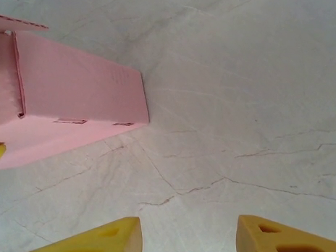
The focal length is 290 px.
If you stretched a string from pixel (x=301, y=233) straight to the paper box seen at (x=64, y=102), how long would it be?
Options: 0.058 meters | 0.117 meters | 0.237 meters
0.117 meters
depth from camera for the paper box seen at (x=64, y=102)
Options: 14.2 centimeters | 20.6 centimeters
14.2 centimeters
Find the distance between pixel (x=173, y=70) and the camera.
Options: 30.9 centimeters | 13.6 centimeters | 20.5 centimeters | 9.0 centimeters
20.5 centimeters
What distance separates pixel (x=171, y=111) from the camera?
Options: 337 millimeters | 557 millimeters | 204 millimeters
204 millimeters
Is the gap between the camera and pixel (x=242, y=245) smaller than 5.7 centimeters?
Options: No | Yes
No
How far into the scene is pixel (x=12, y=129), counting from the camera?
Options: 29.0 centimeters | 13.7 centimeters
13.7 centimeters
